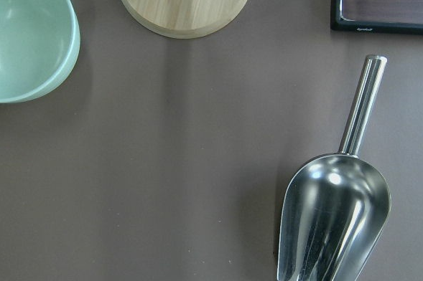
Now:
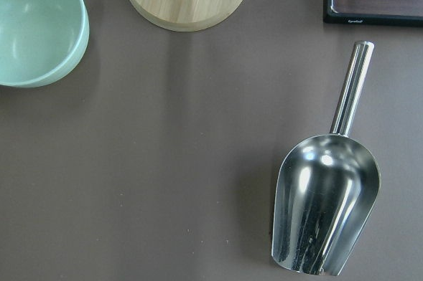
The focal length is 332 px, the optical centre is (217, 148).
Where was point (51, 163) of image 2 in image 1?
[42, 181]
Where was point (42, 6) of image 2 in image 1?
[28, 10]
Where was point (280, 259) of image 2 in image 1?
[285, 280]
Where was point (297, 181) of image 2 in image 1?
[303, 200]
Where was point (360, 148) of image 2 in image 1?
[370, 169]
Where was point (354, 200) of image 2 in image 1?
[362, 221]
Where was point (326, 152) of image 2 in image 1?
[334, 170]
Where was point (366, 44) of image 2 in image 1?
[379, 58]
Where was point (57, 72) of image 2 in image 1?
[47, 87]
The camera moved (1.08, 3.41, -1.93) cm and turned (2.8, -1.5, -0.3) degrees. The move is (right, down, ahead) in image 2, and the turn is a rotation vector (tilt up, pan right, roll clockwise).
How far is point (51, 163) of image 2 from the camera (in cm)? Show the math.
Match in image 1: (42, 181)
Lens distortion: small
Without the rotation = (42, 181) rotated by (-2.8, 1.5, 0.3) degrees = (52, 196)
Shift in y = 196 - 163 = 33 px
Pixels from centre = 196 - 148 = 48 px
Depth = (focal length · move down - pixels from centre · move ahead) / shift = (332 · 3.41 - 48 · (-1.93)) / 33 = (1132.12 - (-92.64)) / 33 = 1224.76 / 33 = 37.1 cm
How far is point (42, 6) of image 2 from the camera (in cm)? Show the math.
Match in image 1: (28, 10)
Lens distortion: small
Without the rotation = (28, 10) rotated by (-2.8, 1.5, 0.3) degrees = (43, 30)
Shift in y = 30 - 6 = 24 px
Pixels from centre = 30 - 148 = -118 px
Depth = (focal length · move down - pixels from centre · move ahead) / shift = (332 · 3.41 - (-118) · (-1.93)) / 24 = (1132.12 - 227.74) / 24 = 904.38 / 24 = 37.7 cm
